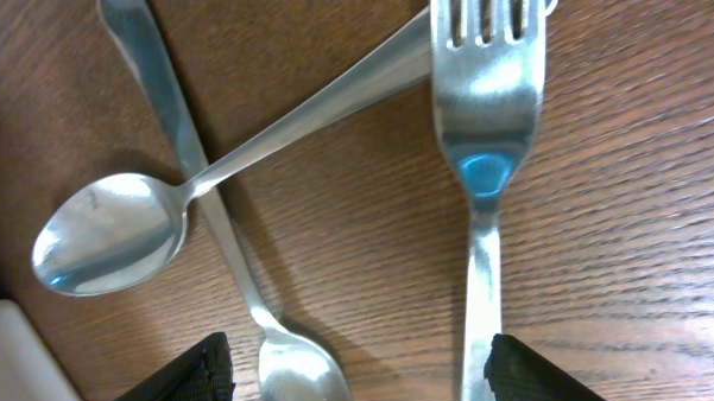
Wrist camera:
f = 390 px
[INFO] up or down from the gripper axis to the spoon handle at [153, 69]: Up
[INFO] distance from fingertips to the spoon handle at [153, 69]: 11.1 cm
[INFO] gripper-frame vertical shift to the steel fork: Up 6.4 cm
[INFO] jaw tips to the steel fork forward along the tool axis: 2.3 cm
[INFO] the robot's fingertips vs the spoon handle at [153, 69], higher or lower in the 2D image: Lower
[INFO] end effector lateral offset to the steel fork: Right 3.0 cm
